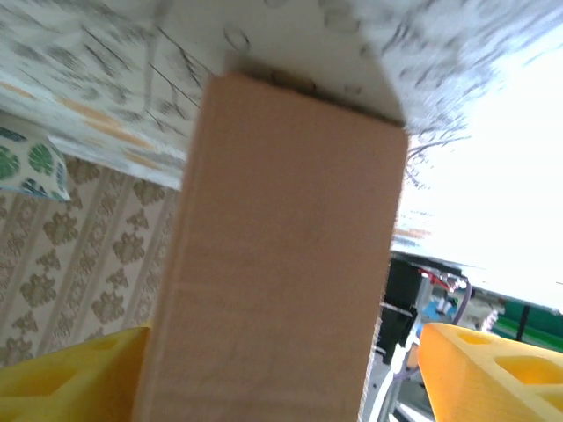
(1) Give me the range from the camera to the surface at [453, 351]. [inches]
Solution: Looks like 3.0in.
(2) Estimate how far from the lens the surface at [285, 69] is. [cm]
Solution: Roughly 6.2cm.
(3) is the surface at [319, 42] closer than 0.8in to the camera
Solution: No
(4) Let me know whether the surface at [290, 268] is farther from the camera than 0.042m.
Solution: Yes
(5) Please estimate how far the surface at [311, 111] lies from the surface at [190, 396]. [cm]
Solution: It comes to 5.8cm.
